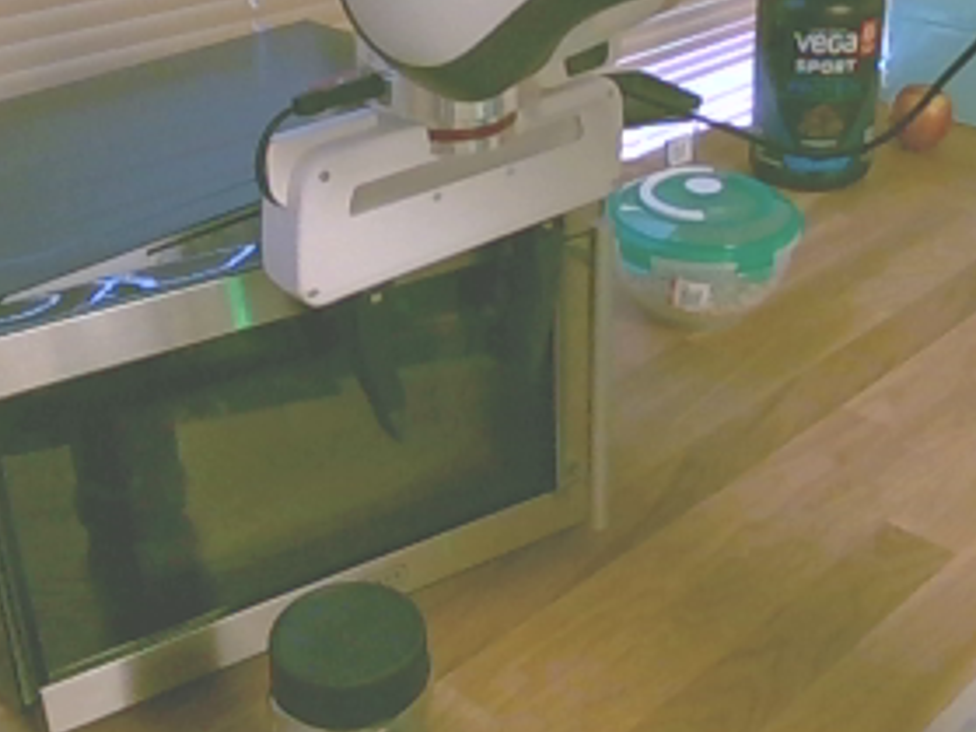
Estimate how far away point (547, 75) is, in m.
0.657
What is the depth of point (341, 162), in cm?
62.3
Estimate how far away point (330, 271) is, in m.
0.641
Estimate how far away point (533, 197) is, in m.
0.709
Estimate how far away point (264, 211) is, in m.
0.642
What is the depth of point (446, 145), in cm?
65.2
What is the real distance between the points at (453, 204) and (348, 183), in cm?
6.4
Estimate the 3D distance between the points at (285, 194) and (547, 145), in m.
0.145
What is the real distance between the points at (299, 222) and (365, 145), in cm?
4.5
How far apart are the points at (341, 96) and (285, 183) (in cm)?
4.6
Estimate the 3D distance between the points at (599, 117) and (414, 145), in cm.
11.5
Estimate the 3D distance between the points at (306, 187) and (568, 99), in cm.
14.4
